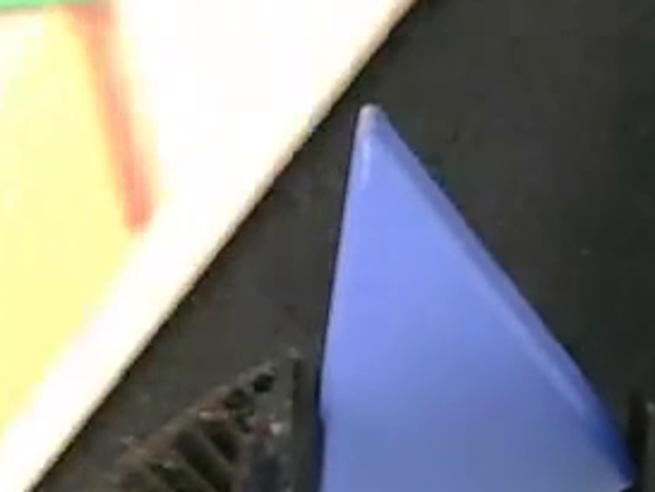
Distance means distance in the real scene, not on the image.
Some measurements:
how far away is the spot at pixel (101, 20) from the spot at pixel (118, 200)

Approximately 28 mm

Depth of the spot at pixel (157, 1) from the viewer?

Approximately 162 mm

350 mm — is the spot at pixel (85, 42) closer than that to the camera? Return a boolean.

True

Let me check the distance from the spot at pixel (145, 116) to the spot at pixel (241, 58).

Approximately 17 mm

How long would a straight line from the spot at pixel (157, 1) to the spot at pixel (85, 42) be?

Approximately 13 mm

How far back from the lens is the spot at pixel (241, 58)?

Approximately 164 mm

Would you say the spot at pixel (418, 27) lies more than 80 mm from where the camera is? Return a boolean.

True

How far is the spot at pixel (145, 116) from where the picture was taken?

Approximately 168 mm

